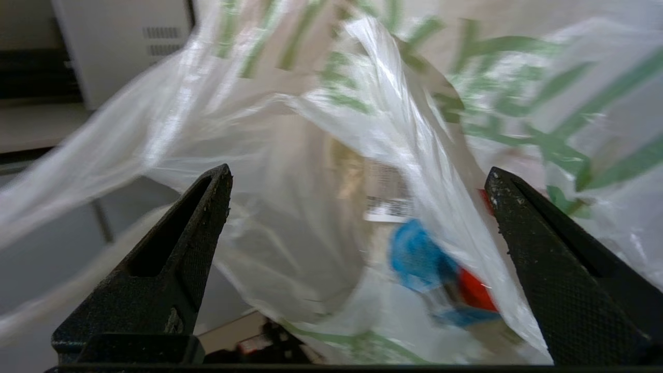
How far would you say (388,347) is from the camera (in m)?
0.219

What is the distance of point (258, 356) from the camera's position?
66.3cm

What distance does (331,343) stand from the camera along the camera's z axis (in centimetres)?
24.3

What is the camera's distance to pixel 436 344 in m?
0.202
